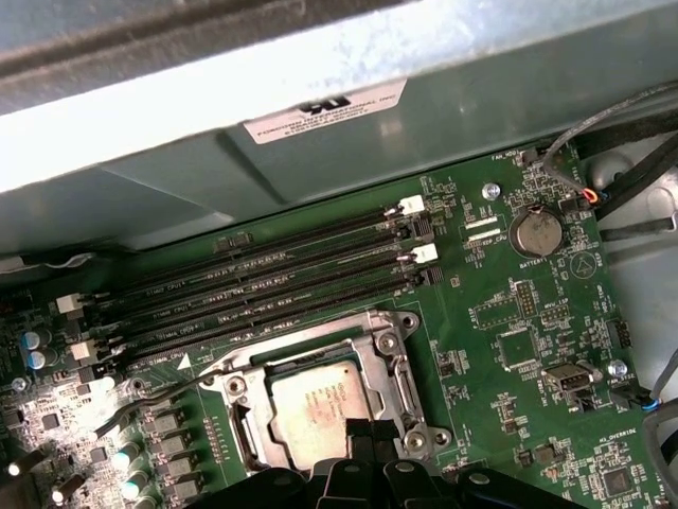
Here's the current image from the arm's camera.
Determine the distance from the surface at (x=105, y=366) to the surface at (x=581, y=345). (Unit: centimetres)
21.1
Could you check if the surface at (x=364, y=391) is closer to the camera than 15 centimeters? (yes/no)
No
What's the distance from my viewpoint to the surface at (x=30, y=406), in centimetres?
18.8
Determine the distance from the surface at (x=30, y=406) to the surface at (x=628, y=372). (Unit: centimetres)
27.5
